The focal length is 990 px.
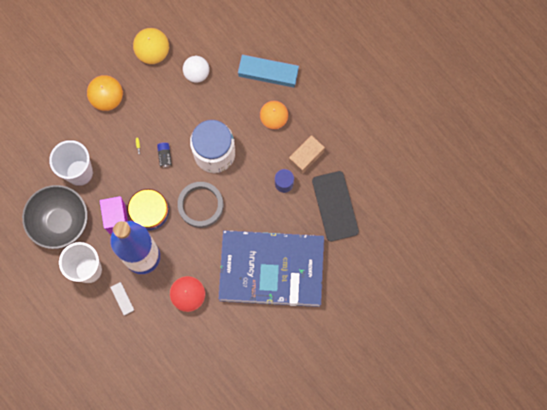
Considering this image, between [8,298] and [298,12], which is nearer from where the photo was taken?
[8,298]

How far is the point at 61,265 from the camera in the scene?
1991mm

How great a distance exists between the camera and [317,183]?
2.13 m

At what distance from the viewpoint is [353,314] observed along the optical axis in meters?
2.08

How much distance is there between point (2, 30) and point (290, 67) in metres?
0.65

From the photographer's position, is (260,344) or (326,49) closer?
(260,344)

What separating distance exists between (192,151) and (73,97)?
319mm

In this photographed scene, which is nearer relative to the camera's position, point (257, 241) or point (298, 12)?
point (257, 241)

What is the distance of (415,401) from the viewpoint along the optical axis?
6.693ft

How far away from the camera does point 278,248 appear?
2.07 metres

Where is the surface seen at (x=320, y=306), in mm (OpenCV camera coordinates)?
(99, 212, 2083)

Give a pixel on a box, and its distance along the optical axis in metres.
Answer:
(306, 155), 2.112 metres

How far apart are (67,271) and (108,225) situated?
0.12 m

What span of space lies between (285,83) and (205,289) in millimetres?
480

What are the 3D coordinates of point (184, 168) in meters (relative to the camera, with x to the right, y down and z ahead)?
(-0.193, -0.078, 2.147)

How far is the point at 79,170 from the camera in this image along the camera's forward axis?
7.029 ft

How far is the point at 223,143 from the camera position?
2.04 metres

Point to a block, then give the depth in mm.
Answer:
(113, 213), 2059 mm

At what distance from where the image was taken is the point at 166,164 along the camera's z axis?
2123mm
